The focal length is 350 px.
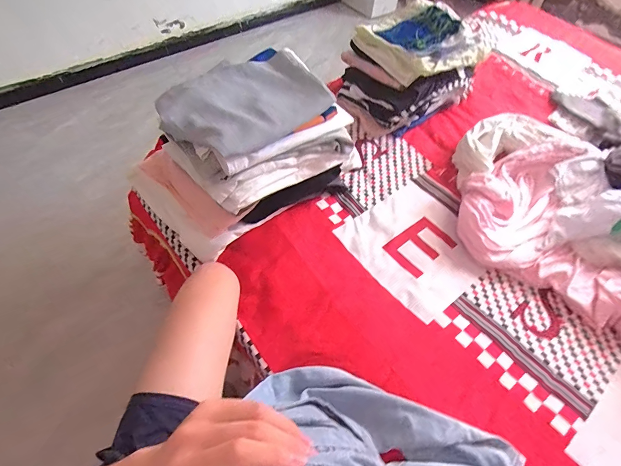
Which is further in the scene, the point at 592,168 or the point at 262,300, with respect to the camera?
the point at 592,168

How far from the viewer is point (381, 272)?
79.0 cm

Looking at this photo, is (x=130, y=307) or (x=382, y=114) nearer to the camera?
(x=382, y=114)

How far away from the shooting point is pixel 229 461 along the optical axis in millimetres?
222

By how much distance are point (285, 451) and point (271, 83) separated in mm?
653

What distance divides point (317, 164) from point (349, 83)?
482 mm

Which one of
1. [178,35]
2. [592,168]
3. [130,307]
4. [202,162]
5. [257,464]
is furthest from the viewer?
[178,35]

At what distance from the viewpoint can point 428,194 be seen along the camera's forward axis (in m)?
0.96

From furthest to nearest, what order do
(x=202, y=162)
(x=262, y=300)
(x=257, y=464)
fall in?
(x=262, y=300) > (x=202, y=162) > (x=257, y=464)

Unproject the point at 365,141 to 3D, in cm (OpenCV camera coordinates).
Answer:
(16.4, -27.0, 104.4)

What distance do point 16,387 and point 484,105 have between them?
6.141ft

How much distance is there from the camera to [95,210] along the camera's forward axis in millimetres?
1532

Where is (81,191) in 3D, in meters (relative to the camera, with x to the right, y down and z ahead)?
(-1.038, -0.189, 1.592)

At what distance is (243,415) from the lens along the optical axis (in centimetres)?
25.8

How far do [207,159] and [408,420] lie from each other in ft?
1.90

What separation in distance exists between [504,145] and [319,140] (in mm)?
608

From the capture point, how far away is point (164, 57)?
2382 mm

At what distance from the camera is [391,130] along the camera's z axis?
1.05 m

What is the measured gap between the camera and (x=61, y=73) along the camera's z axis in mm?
2109

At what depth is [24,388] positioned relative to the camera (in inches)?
48.27

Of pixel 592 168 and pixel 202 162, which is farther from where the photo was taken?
pixel 592 168

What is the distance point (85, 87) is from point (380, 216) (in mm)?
2201

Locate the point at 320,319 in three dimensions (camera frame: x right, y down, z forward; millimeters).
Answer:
(21, 178, 719)
